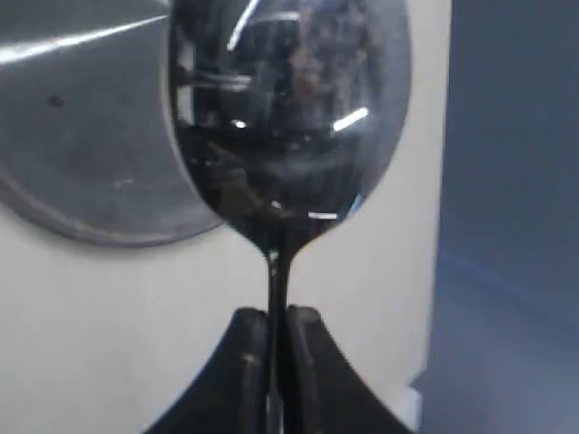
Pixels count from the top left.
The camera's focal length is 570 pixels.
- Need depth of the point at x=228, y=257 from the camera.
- The distance between the lens and the point at x=228, y=257 is 391mm.
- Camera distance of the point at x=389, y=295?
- The scene depth at the point at x=389, y=295 is 573mm.
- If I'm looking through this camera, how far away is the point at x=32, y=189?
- The distance from the camera to the point at x=32, y=189 comes out to 274mm.
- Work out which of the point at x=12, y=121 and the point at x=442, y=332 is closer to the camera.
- Checking the point at x=12, y=121 against the point at x=442, y=332, the one with less depth is the point at x=12, y=121.
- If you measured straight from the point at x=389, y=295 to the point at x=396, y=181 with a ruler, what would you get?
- As the crow flies, the point at x=389, y=295 to the point at x=396, y=181 is 132mm.
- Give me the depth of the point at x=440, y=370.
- The camera sees the point at x=440, y=370 at a depth of 791mm.
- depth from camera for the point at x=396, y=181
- The point at x=396, y=181 is at a depth of 501mm.
